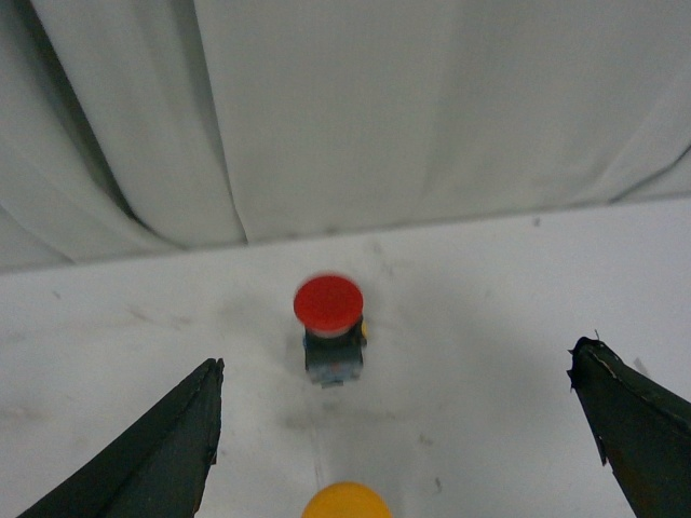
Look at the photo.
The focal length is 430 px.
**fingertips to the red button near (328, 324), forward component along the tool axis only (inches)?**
4 in

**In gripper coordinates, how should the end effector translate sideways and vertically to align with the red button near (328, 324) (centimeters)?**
left by 2 cm and down by 7 cm

